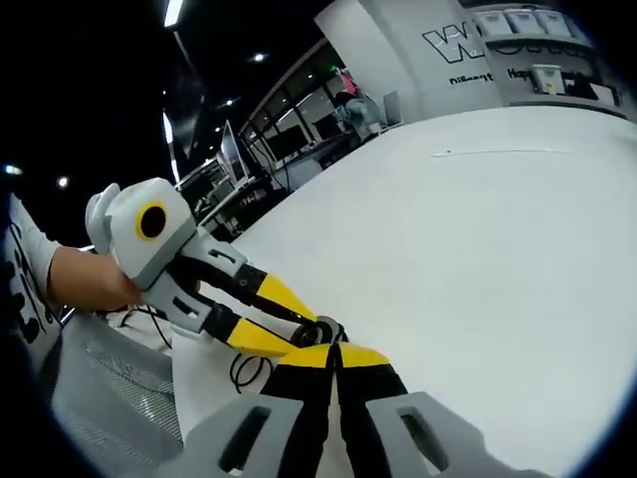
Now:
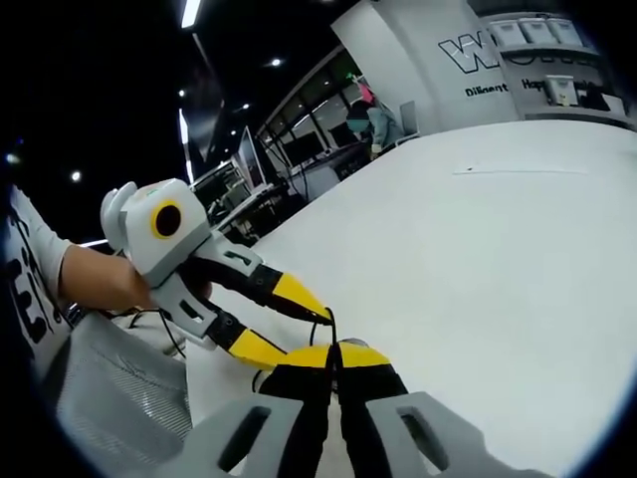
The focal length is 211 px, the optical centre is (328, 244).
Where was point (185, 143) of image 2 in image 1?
[170, 143]
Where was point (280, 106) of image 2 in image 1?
[263, 101]
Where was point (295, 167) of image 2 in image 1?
[279, 161]
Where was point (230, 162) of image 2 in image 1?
[215, 160]
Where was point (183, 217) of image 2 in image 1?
moved
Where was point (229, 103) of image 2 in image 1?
[212, 99]
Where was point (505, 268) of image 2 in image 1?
[482, 244]
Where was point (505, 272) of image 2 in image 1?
[482, 247]
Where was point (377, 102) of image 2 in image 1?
[360, 93]
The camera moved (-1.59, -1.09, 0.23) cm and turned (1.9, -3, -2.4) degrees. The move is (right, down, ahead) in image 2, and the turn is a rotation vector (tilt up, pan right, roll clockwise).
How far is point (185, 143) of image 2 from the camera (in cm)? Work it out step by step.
Same point in image 1: (170, 143)
Lens distortion: too large to triangulate
Depth ≈ 279.0 cm
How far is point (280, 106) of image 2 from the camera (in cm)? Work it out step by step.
Same point in image 1: (263, 101)
Lens distortion: too large to triangulate
Depth ≈ 363.6 cm
